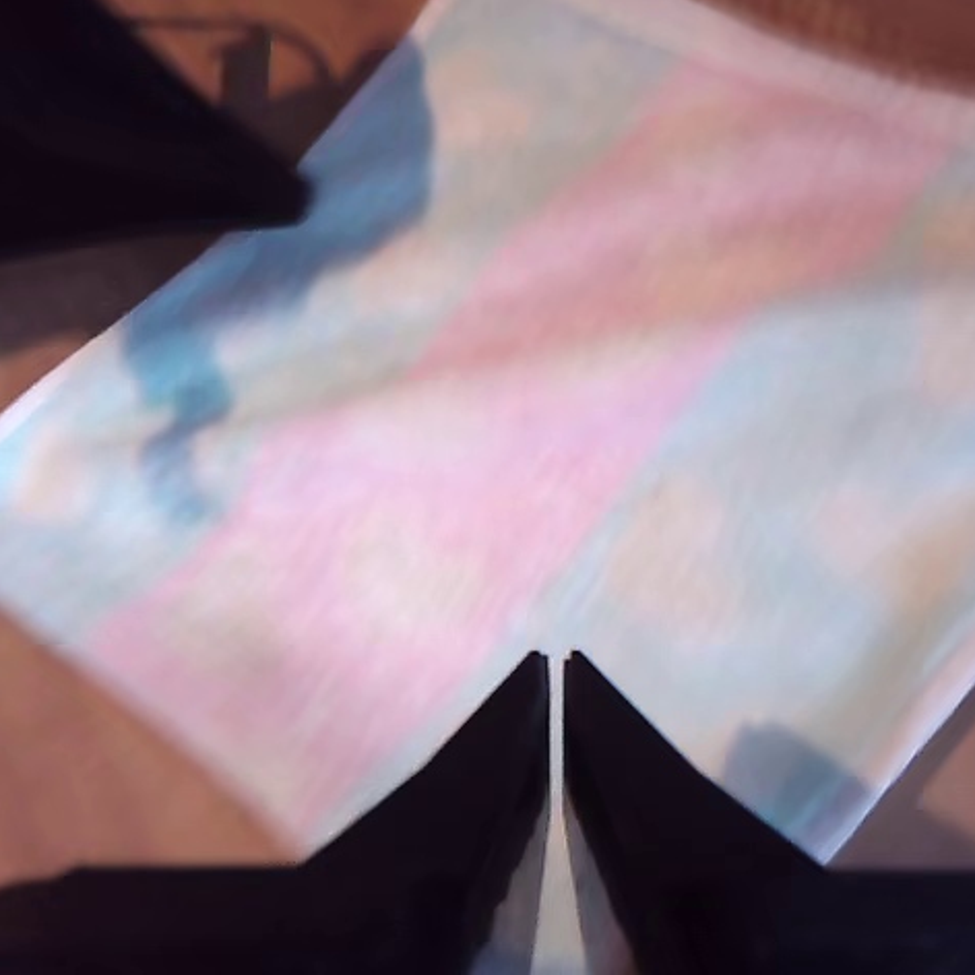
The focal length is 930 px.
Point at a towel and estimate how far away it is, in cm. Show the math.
Position in the image: (649, 395)
Edges: (256, 808), (885, 79)
Size in pixels = √((885 - 256)² + (808 - 79)²) = 963 px
True size ≈ 23.6 cm
Distance from the camera = focal length × true size / size in pixels = 930 × 23.6 / 963 = 22.8 cm
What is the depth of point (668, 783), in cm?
9.2
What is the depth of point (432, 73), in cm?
28.5
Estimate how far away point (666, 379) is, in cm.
22.5
